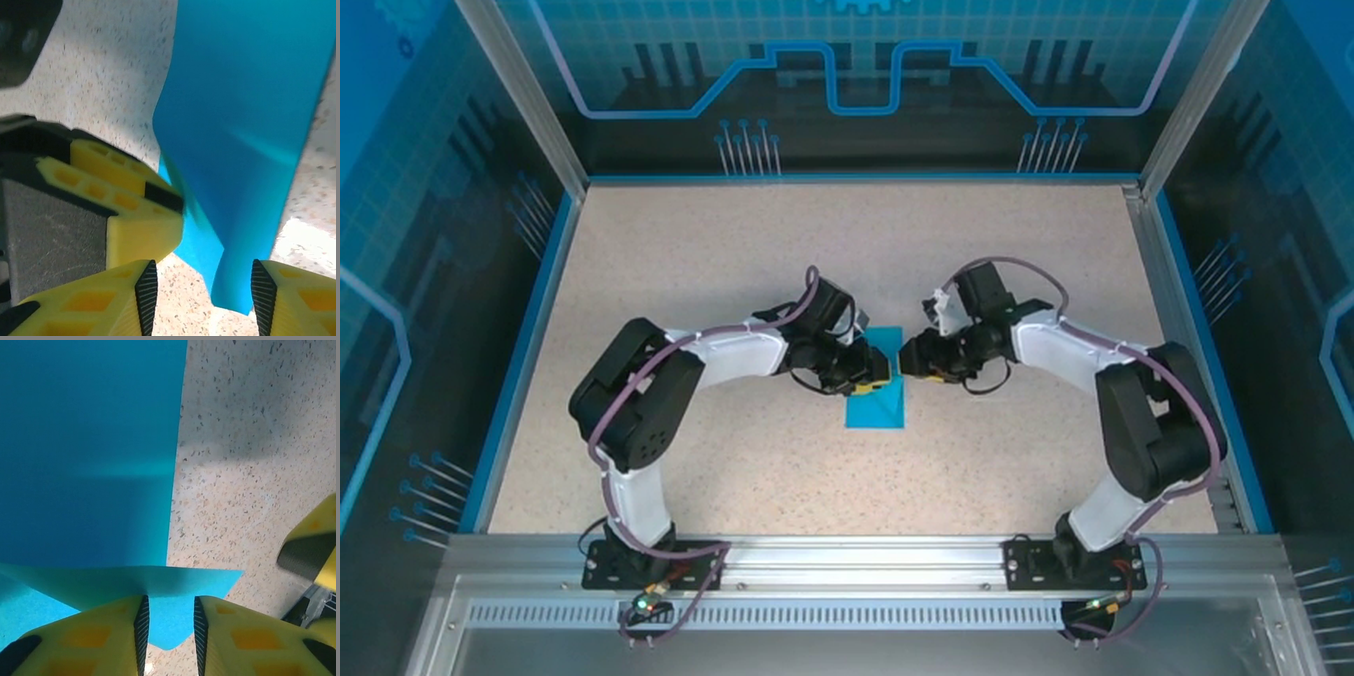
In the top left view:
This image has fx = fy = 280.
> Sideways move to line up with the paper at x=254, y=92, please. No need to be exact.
right 25 millimetres
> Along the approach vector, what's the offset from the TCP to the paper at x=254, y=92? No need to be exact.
approx. 71 millimetres
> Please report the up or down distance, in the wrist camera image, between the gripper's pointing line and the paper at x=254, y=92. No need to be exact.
up 47 millimetres
